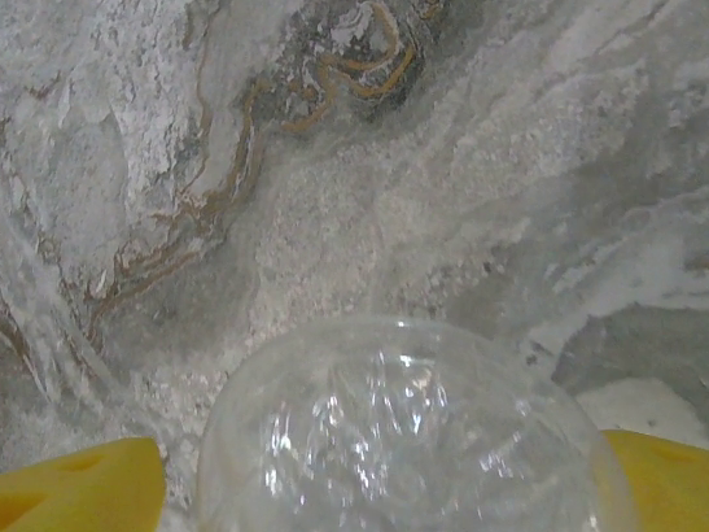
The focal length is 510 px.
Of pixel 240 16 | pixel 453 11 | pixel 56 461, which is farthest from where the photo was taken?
pixel 240 16

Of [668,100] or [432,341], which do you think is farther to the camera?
[432,341]

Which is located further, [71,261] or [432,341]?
[71,261]

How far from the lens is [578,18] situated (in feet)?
0.309

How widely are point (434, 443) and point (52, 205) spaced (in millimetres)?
154

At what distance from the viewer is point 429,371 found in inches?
4.27

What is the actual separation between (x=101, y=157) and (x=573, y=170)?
5.48 inches

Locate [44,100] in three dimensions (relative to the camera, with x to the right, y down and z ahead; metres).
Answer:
(-0.102, -0.055, 0.169)

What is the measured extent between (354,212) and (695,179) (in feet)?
0.234

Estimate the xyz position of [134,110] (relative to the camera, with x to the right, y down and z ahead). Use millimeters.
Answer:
(-65, -46, 151)

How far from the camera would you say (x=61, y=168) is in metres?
0.172

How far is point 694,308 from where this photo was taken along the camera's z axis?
0.094m

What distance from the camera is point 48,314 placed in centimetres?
19.1

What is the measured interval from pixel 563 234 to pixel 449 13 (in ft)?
0.170

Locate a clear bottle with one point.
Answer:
(407, 461)

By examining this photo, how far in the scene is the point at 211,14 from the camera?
0.132m

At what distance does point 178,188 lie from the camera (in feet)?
0.489

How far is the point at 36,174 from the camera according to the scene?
0.586 ft
